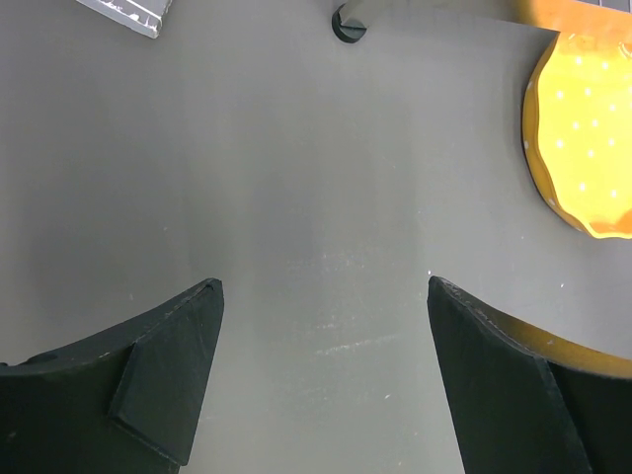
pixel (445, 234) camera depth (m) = 0.29
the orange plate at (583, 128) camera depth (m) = 0.34
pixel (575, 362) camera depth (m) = 0.07
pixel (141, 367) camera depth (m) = 0.08
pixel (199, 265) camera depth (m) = 0.22
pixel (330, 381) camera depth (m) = 0.25
